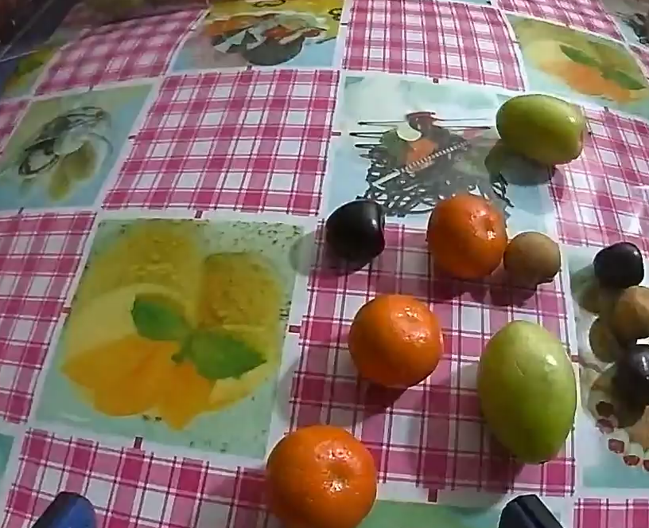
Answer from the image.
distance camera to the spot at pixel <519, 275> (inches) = 8.0
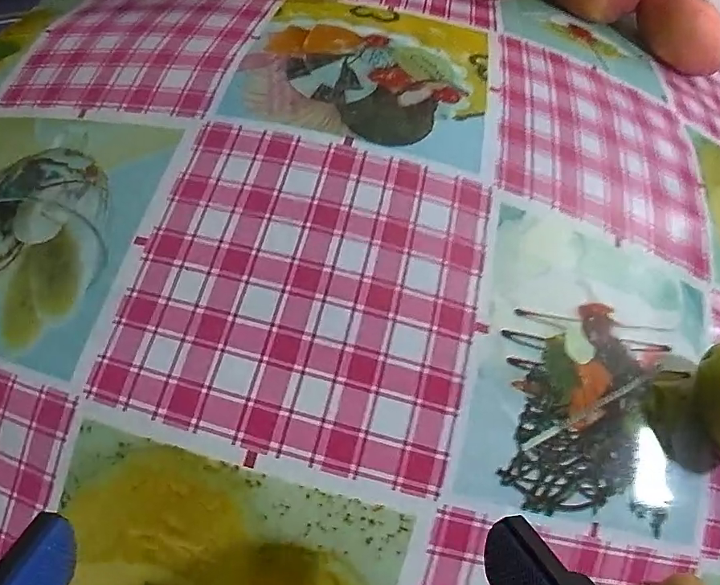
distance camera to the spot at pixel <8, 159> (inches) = 7.0
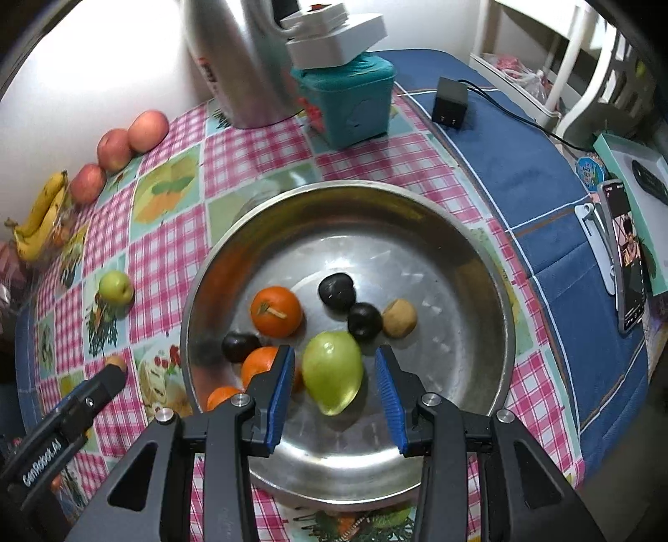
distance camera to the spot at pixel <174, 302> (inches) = 8.1
